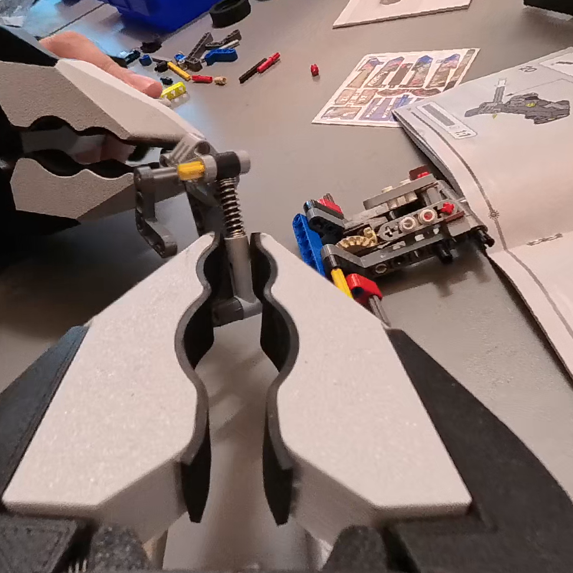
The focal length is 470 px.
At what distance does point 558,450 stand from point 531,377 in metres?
0.03

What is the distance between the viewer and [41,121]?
18.1 cm

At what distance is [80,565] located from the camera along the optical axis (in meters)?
0.06

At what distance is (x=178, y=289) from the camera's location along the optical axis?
0.10 meters

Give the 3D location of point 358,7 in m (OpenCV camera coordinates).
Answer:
(0.058, -0.237, 0.408)

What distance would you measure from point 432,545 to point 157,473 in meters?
0.04

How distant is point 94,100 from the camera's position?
165 mm

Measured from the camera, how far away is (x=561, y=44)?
0.29m

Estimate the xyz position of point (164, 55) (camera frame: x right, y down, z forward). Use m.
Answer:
(-0.131, -0.244, 0.483)

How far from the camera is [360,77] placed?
33.6 centimetres

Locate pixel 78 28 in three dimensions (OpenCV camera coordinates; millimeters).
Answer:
(-314, -387, 673)

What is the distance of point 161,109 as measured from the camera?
6.53 inches

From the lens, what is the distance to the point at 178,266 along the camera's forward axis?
4.39 inches

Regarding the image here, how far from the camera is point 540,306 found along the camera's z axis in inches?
7.16

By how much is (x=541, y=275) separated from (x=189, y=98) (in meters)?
0.32
